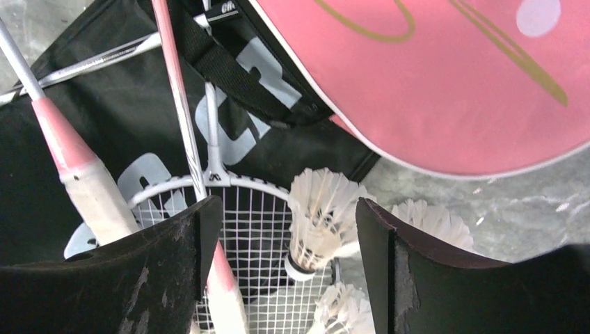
Q: I'm aiming for the black cover at (115, 104): left or right from here?
A: Confirmed: left.
Q: What's the straight-line gap from fingertip to the shuttlecock at (324, 195)? Answer in millimetres.
A: Distance is 52mm.
Q: By how much should the gripper move forward to bring its tips level with the black cover at (115, 104)? Answer in millimetres.
A: Approximately 80mm.
